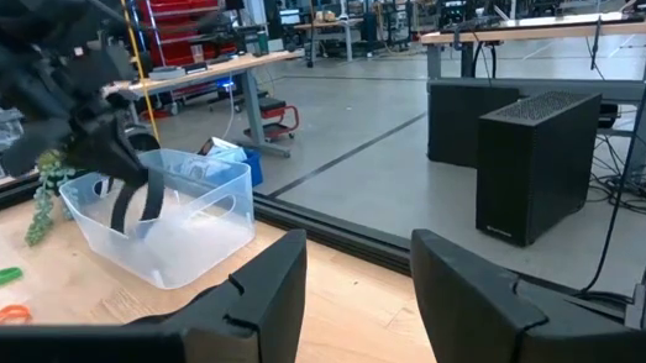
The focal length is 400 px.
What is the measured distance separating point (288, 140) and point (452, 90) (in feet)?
5.022

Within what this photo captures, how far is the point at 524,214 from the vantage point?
5.401 ft

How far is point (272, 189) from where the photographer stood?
2.565 m

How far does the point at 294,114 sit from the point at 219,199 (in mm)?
3259

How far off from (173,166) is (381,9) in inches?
195.18

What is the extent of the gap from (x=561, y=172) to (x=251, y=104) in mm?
2166

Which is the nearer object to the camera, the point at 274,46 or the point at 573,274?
the point at 573,274

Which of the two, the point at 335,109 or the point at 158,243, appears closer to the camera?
the point at 158,243

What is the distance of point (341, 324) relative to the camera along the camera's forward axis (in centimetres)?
31.0

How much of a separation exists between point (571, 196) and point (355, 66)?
3.919m

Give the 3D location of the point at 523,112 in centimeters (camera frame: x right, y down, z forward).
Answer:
(81.6, -28.0, 163.2)

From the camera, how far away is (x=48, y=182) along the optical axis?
21.62 inches

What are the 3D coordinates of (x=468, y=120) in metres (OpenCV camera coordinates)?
(0.867, -0.364, 2.383)

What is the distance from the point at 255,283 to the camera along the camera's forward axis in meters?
0.072

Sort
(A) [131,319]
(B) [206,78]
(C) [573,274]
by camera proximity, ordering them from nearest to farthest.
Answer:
(A) [131,319], (C) [573,274], (B) [206,78]

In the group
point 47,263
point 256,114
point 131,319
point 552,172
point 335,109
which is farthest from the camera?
point 335,109

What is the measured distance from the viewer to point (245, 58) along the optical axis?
2897mm

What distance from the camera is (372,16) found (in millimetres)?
4911

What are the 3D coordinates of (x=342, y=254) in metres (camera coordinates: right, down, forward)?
(0.019, 0.072, 0.394)

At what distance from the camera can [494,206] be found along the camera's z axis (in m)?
1.742

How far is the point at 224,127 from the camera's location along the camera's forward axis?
361.7 cm

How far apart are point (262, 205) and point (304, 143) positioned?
112.04 inches
